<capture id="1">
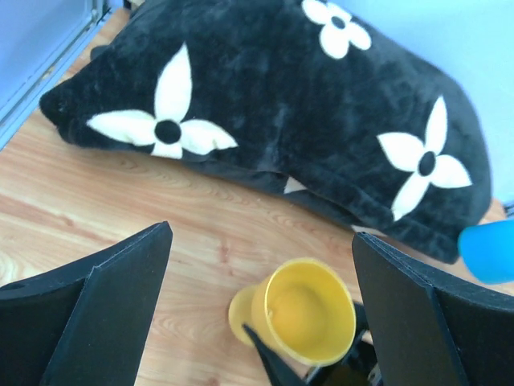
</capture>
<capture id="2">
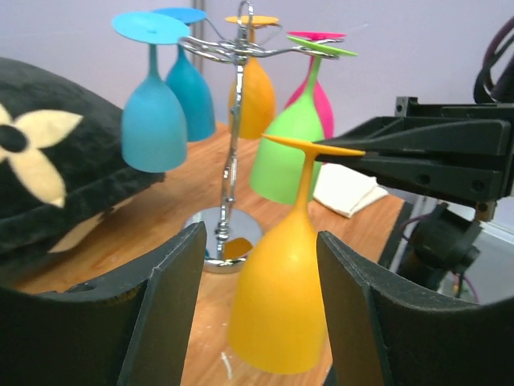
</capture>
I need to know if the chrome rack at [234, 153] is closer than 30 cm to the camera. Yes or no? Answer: No.
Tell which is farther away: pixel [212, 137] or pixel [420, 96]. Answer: Pixel [212, 137] sits farther back.
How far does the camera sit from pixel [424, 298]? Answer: 7.2 cm.
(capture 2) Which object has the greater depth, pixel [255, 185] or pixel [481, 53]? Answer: Pixel [481, 53], by depth.
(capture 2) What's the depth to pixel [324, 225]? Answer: About 62.9 cm from the camera.
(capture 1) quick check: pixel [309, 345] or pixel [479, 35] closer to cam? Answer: Closer: pixel [309, 345]
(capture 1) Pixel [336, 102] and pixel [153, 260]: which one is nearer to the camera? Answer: Should be pixel [153, 260].
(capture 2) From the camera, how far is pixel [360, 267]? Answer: Around 9.7 cm.
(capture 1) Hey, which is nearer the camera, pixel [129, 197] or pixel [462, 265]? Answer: Pixel [129, 197] is nearer the lens.
